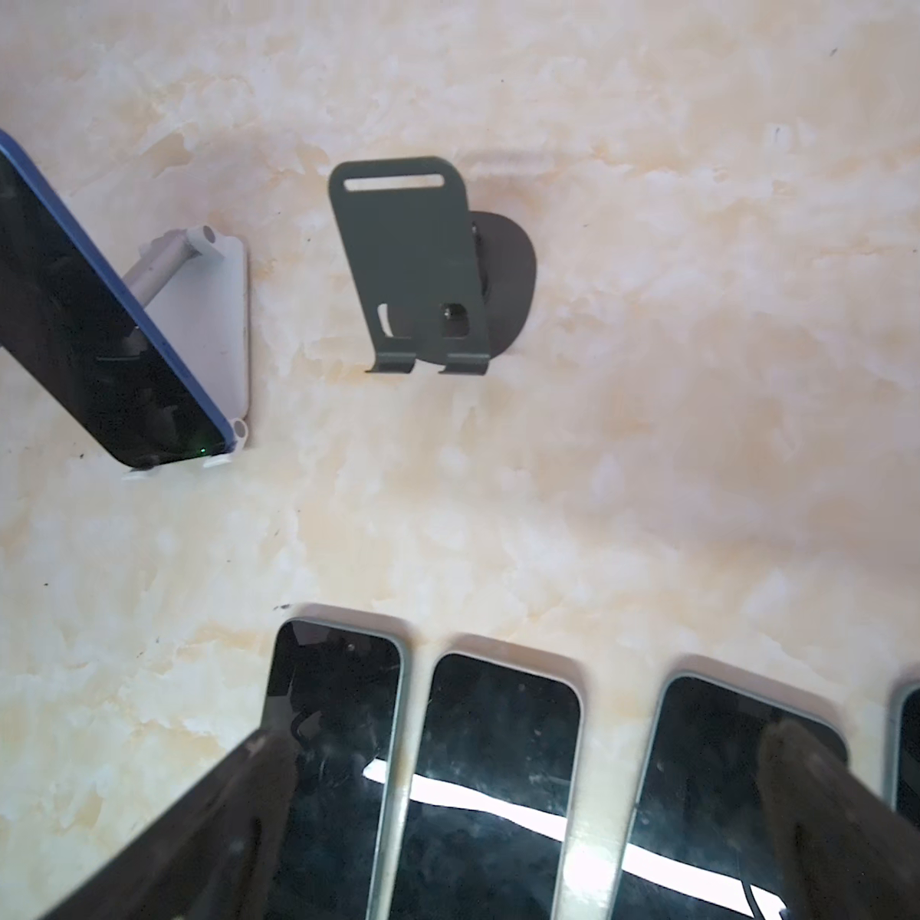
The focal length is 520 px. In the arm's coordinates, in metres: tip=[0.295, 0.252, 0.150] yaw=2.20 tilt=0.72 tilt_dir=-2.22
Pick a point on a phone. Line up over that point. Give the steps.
Phone: at (503, 717)
Spot straight below the gripper: (593, 653)
Error right in the picture ≈ -0.038 m
Error up in the picture ≈ -0.024 m
Picture right, in the arm's axes = (cos(yaw), sin(yaw)) = (cos(2.20), sin(2.20)) = (-0.589, 0.808)
Picture up, in the arm's axes = (-sin(yaw), cos(yaw)) = (-0.808, -0.589)
Move = error right × picture right + error up × picture up = -0.038 × (-0.589, 0.808) + (-0.024) × (-0.808, -0.589) = (0.042, -0.017) m
Goal = tip + move = (0.295, 0.252) + (0.042, -0.017) = (0.337, 0.235) m
Length of the move = √(0.042² + (-0.017)²) = 0.045 m
Lined up already (within 0.02 m)? 0.045 ≥ 0.02, so no
